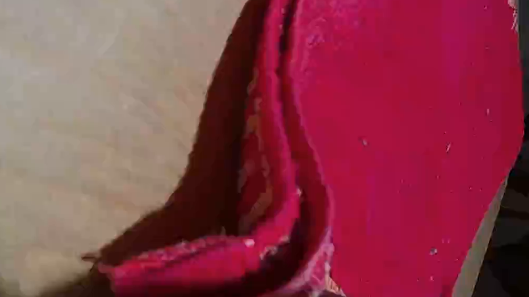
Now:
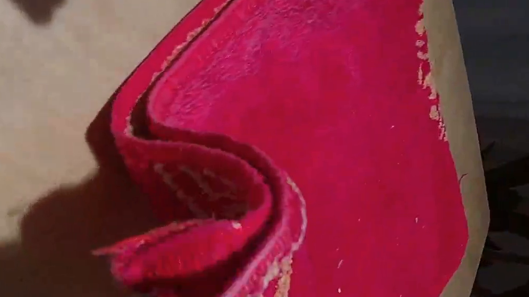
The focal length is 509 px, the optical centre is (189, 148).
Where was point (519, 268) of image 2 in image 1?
[516, 224]
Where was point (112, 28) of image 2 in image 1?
out of view
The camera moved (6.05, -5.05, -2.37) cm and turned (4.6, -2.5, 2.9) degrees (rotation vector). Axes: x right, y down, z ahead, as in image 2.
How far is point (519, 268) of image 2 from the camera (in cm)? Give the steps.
Same point in image 1: (516, 224)
Lens distortion: too large to triangulate
Estimated depth ≈ 106.7 cm
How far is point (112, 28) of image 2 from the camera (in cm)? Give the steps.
Same point in image 1: out of view, so can't triangulate
Estimated depth ≈ 15.8 cm
